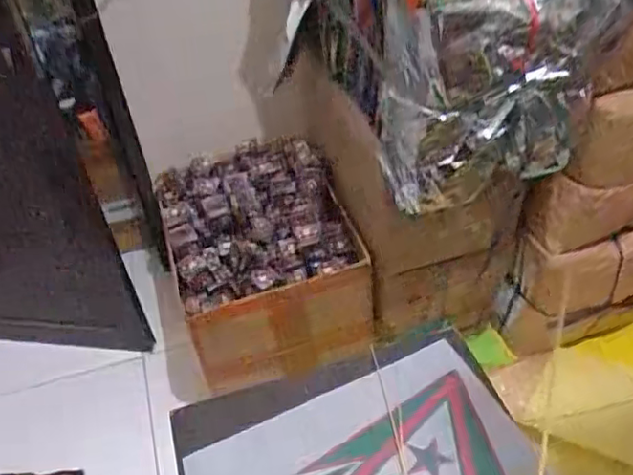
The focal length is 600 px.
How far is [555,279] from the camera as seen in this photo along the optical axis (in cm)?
154.4

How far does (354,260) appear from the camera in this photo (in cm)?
140.4

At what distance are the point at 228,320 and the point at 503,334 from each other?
0.816 meters

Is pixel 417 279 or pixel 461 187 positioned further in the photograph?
pixel 417 279

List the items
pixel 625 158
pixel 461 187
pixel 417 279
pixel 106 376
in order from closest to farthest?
pixel 461 187 < pixel 625 158 < pixel 417 279 < pixel 106 376

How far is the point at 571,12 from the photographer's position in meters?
0.924

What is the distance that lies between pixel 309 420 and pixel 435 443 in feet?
0.522

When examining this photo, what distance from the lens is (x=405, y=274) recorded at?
4.608 ft

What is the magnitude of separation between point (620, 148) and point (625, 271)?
1.263ft

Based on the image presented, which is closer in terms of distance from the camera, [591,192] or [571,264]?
[591,192]

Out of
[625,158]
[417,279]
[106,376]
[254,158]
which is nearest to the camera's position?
[625,158]

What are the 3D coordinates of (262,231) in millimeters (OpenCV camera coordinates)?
(-130, -12, 1445)

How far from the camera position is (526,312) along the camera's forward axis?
63.96 inches

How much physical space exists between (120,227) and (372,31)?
1.321 meters

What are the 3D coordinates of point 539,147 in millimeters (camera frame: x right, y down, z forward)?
(398, -159, 1083)

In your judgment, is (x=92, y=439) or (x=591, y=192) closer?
(x=591, y=192)

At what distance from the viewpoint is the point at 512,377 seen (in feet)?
5.297

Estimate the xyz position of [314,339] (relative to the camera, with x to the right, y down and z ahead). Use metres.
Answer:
(-0.006, 0.244, 1.414)

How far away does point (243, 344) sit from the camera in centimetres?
138.1

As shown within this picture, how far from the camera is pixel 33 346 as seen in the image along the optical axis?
1890 mm

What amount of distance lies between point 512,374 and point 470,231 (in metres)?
0.518

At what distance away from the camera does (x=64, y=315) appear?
1896 millimetres

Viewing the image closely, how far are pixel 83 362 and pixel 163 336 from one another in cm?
25.5
